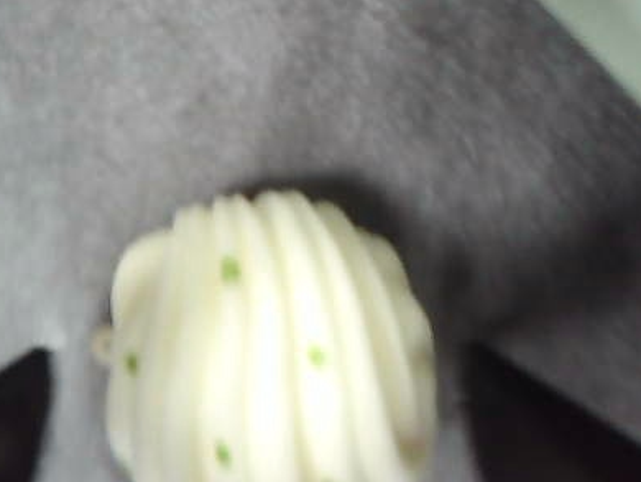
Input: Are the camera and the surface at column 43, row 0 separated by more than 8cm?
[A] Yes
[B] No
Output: A
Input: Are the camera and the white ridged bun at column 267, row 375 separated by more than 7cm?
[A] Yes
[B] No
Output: A
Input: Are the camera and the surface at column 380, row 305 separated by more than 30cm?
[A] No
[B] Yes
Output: A
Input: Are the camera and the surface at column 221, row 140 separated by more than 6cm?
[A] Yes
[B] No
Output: A
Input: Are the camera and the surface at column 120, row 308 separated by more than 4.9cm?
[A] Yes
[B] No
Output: A
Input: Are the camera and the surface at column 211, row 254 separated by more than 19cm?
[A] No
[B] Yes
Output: A
